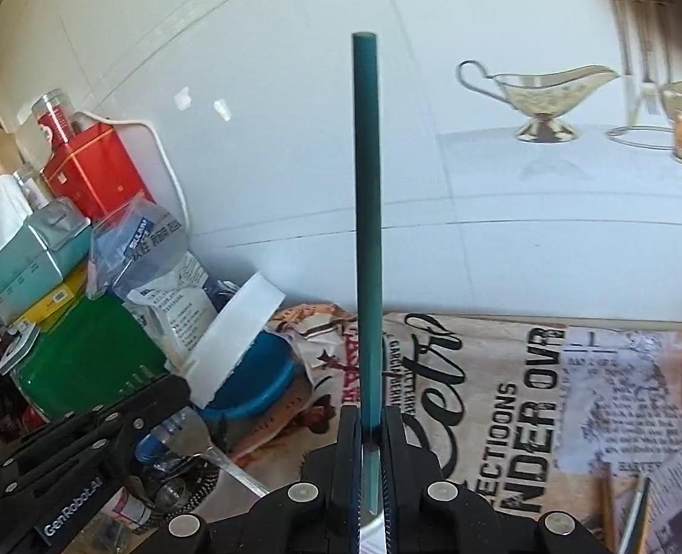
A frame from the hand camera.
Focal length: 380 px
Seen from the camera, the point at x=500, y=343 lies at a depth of 41.5cm.
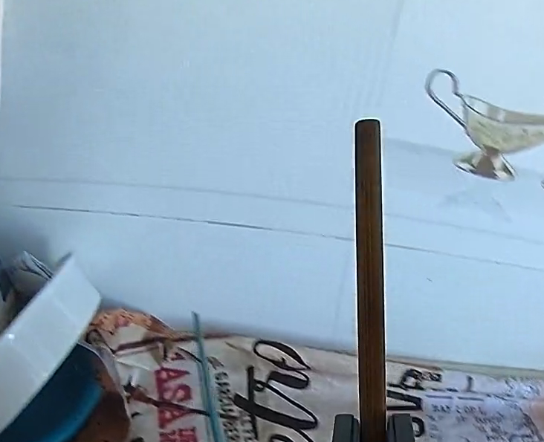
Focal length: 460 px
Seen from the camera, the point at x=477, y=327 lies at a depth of 41.1cm.
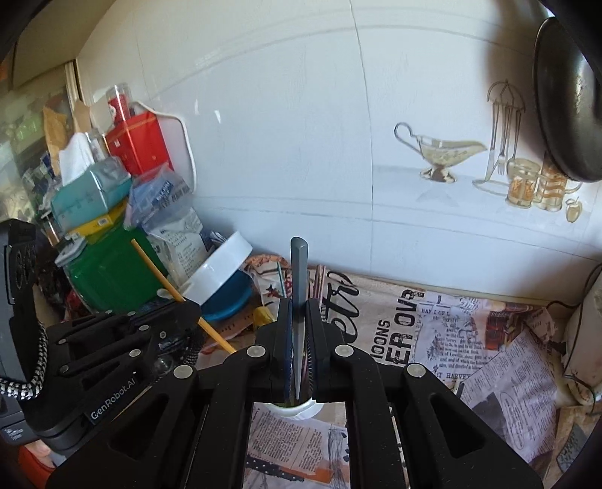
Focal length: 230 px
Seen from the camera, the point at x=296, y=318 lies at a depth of 11.9cm.
